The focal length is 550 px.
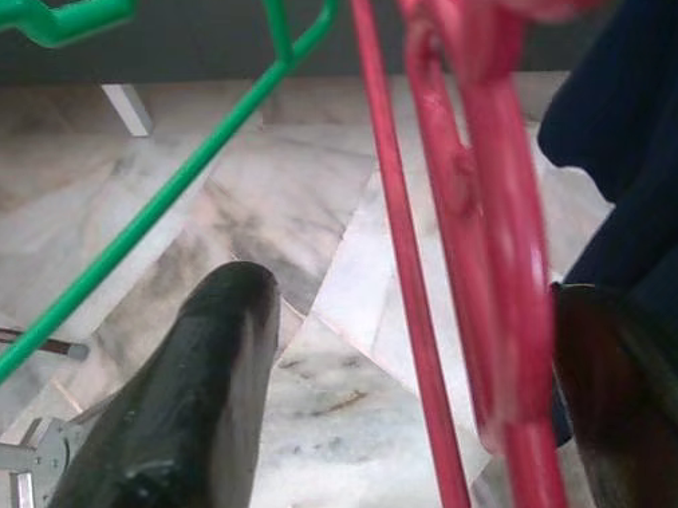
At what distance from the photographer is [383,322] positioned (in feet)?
2.888

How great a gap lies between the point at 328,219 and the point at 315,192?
6.9 centimetres

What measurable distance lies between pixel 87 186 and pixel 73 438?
26.38 inches

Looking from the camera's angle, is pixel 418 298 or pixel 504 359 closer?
pixel 504 359

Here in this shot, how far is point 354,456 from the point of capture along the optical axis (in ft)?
2.562

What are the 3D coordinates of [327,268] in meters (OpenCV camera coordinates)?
(-0.020, 0.026, 0.944)

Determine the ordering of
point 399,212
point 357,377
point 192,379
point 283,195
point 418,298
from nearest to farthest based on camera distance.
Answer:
point 192,379, point 418,298, point 399,212, point 357,377, point 283,195

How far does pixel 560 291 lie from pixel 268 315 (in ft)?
0.163

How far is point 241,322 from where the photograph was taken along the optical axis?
7.6 centimetres

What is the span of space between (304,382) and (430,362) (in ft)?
2.441

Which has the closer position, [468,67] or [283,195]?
[468,67]

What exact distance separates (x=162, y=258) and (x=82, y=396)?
0.858ft

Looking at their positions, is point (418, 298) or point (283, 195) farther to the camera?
point (283, 195)

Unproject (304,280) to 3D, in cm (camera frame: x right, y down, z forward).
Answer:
(-5.8, 4.7, 93.7)

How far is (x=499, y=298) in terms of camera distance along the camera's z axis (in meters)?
0.070

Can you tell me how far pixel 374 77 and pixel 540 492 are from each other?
155mm

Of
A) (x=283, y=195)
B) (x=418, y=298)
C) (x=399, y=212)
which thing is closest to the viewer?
(x=418, y=298)

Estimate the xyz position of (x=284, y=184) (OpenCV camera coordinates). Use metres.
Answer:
(-0.105, -0.134, 1.053)

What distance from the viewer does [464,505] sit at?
121 mm

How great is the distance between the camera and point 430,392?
0.129 meters

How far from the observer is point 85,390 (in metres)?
0.875

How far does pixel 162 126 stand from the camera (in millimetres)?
1167

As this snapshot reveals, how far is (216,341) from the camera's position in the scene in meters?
0.070
